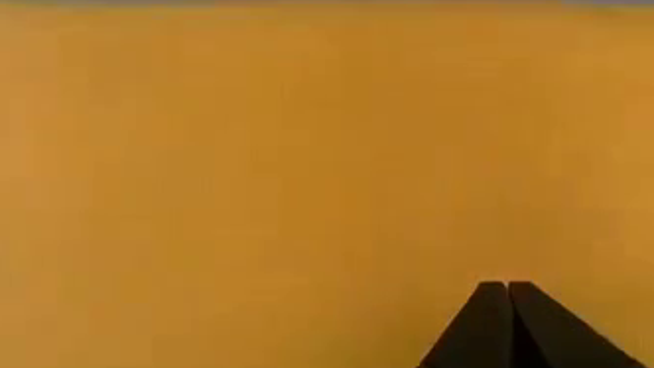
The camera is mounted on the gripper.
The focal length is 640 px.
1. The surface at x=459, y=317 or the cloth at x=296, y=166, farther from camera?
cloth at x=296, y=166
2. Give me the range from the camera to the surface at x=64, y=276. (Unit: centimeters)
11.8
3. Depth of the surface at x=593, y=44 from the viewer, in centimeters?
11.7
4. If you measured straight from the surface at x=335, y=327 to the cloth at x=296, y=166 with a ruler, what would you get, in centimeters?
3.0
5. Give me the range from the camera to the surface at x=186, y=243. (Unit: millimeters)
117
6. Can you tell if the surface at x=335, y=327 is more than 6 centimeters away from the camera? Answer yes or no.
Yes
